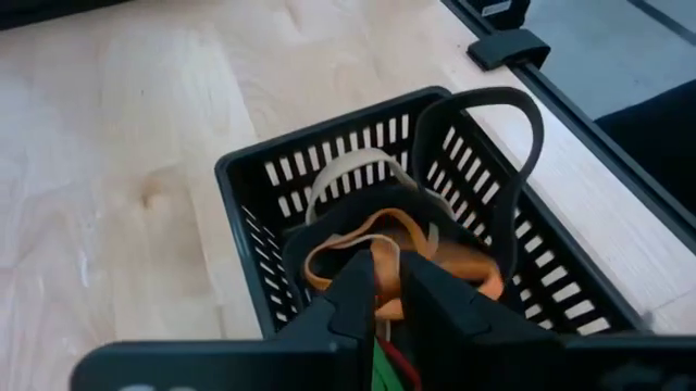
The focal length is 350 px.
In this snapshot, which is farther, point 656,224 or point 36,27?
point 36,27

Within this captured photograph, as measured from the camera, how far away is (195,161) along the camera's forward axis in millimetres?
217

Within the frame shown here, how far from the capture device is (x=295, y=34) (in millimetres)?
280

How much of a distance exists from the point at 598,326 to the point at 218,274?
16.6cm

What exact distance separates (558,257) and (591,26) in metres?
1.873

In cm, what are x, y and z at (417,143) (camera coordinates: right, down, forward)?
(3.1, -2.7, 16.8)

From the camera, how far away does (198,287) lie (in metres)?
0.175

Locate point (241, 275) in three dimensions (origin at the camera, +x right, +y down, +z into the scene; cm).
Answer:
(-5.5, 3.8, 17.8)

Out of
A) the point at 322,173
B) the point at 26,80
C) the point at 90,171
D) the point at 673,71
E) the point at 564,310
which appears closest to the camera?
the point at 564,310

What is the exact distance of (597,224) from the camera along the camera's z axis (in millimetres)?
185

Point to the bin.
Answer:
(272, 186)

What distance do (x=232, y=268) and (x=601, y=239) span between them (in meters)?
0.191

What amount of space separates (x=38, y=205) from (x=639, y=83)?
1.778 metres

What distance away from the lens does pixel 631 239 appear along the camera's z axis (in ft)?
0.589

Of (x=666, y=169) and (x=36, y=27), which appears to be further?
(x=666, y=169)

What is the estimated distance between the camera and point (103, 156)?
22.2 centimetres

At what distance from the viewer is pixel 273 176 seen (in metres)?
0.177

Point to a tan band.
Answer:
(348, 168)

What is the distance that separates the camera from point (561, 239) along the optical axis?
4.96 inches

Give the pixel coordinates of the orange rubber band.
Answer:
(378, 261)
